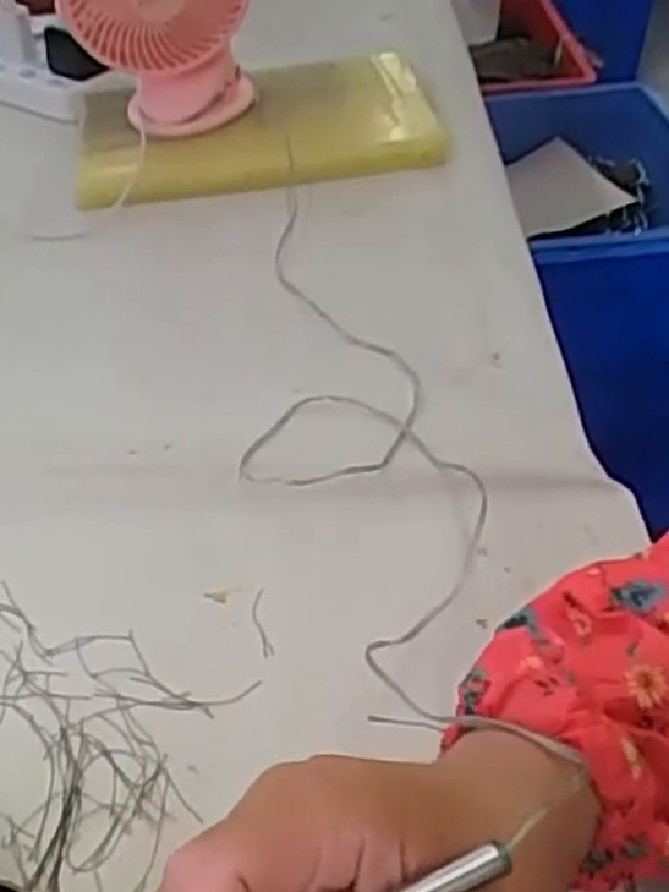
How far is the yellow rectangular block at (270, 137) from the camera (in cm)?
81.8
